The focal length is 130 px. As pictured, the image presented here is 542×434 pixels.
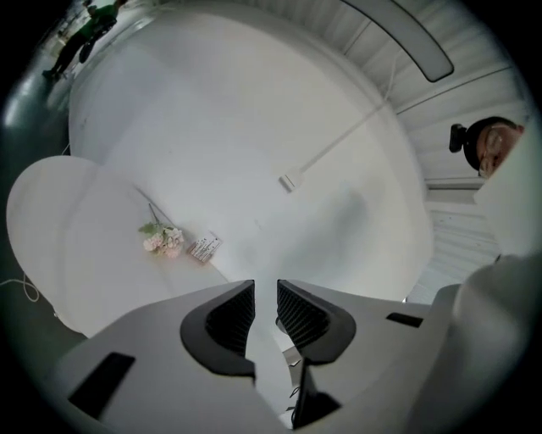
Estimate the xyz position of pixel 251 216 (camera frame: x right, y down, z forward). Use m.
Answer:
(-0.095, -0.002, 0.611)

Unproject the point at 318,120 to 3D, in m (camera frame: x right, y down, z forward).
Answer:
(0.262, -0.535, 0.589)

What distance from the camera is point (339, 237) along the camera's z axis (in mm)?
681

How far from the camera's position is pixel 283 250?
650 mm

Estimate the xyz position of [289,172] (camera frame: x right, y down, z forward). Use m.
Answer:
(0.084, -0.205, 0.567)

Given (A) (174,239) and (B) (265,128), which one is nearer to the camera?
(A) (174,239)

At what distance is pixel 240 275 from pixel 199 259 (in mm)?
226

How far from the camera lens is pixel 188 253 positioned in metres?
0.501

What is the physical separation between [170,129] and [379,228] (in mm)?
1416

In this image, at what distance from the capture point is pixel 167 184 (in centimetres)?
54.0

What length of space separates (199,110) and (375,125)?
1.126 metres

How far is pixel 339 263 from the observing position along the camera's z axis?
0.704m

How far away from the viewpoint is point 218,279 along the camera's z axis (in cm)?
56.6

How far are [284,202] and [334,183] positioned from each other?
0.299 meters

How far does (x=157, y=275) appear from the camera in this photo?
30.2 centimetres

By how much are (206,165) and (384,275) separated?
1469 millimetres

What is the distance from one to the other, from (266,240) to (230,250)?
0.615ft

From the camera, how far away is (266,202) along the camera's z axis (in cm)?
61.1

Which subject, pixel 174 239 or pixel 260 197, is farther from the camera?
pixel 260 197

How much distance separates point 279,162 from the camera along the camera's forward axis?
59.5 centimetres

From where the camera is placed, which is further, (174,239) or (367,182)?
(367,182)
